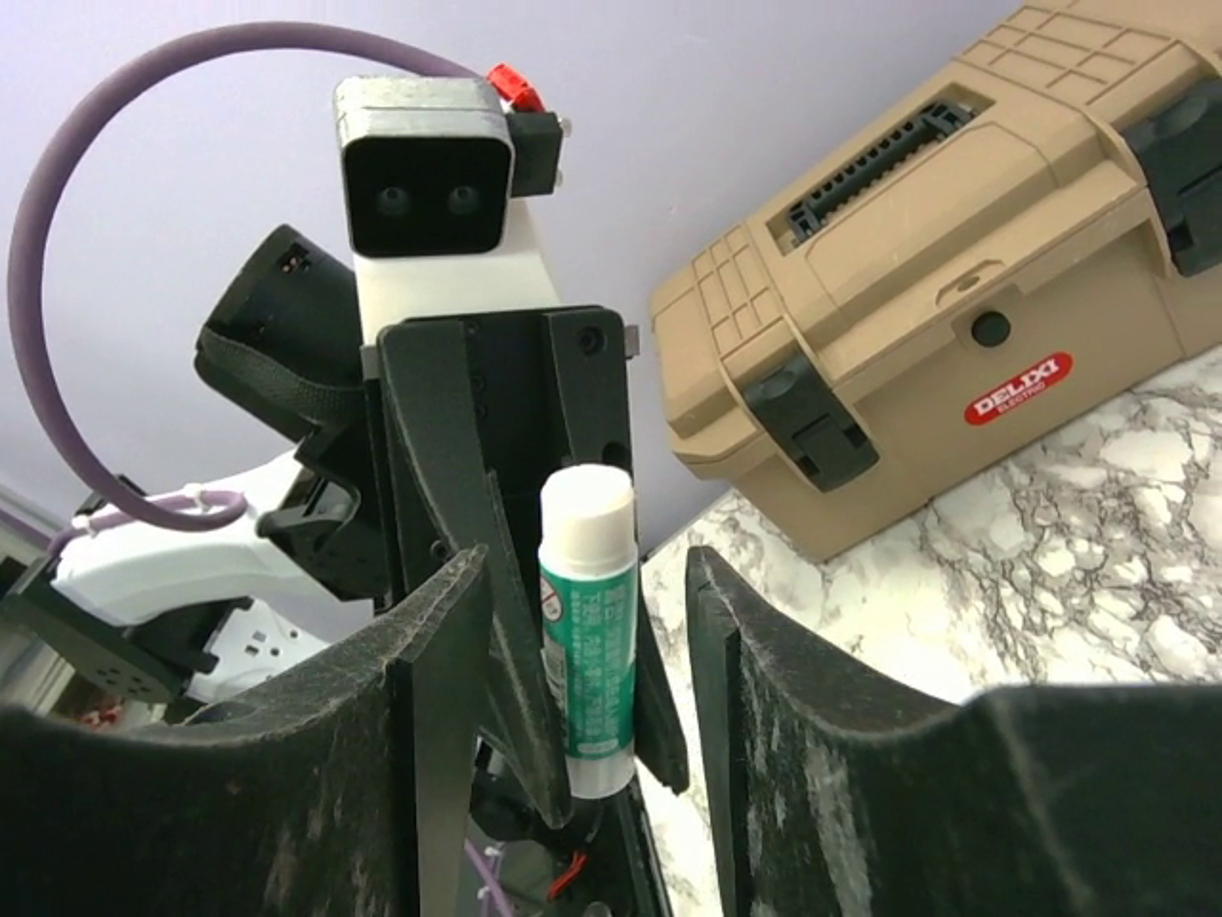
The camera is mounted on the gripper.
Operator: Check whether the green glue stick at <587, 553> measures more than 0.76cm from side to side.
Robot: Yes.
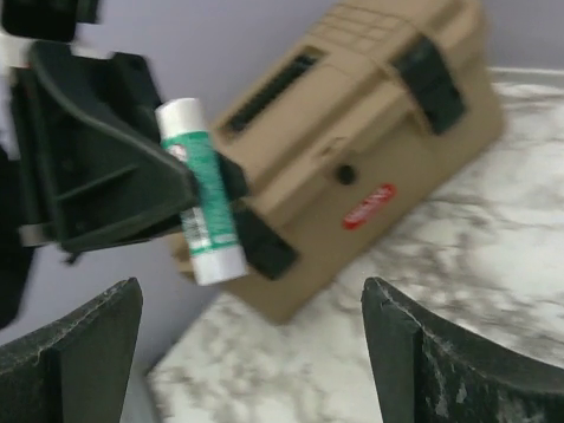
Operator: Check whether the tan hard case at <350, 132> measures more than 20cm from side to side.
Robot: Yes.
